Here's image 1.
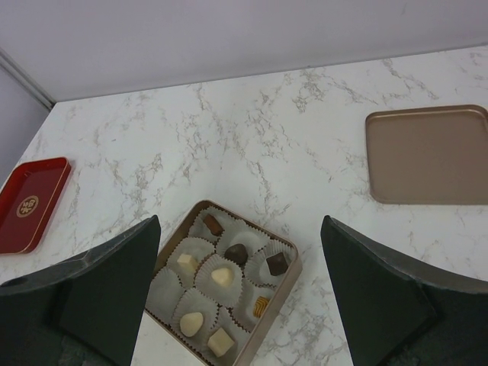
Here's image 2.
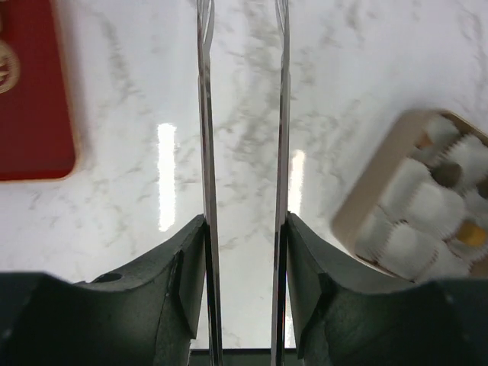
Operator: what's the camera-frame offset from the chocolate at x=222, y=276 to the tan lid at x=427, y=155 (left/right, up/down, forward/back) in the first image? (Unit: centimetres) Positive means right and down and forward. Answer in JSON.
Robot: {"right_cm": 32.8, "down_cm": -18.4, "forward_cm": 3.6}
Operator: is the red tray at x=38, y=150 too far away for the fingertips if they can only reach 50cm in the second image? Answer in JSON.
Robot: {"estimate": false}
